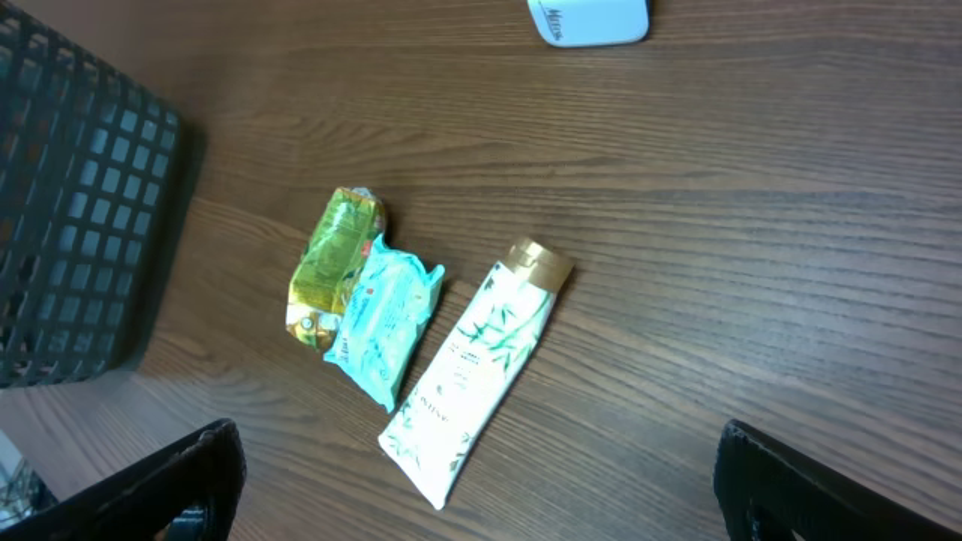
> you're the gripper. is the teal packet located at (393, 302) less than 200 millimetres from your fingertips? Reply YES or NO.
NO
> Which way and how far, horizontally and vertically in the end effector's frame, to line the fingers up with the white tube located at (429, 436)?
37 millimetres left; 195 millimetres down
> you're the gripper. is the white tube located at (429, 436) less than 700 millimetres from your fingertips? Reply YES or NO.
YES
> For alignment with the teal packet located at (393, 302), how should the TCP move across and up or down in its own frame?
72 millimetres left; 124 millimetres down
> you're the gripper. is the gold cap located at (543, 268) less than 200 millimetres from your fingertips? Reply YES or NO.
NO
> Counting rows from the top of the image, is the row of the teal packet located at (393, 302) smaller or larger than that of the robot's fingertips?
smaller
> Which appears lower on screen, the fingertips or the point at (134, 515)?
the point at (134, 515)
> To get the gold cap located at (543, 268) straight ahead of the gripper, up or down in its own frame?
down
